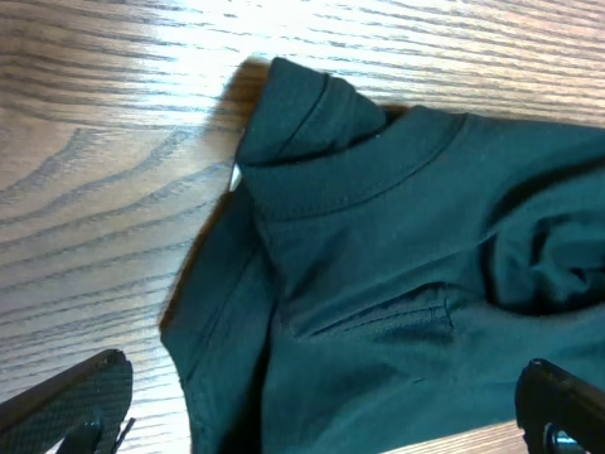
**Question:** Tell me how far the end effector's fingertips are from the shirt at 451,252. [mm] Format: JSON
**Answer:** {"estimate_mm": 129}

